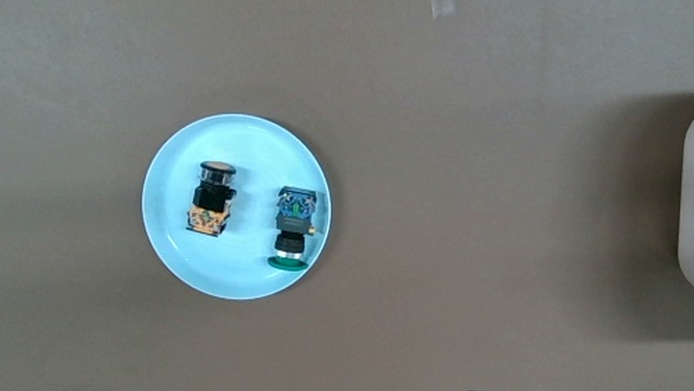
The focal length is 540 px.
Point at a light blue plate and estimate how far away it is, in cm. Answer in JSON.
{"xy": [224, 265], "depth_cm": 55.0}
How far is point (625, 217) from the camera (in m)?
0.54
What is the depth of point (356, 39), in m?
0.51
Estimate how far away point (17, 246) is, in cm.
55.3
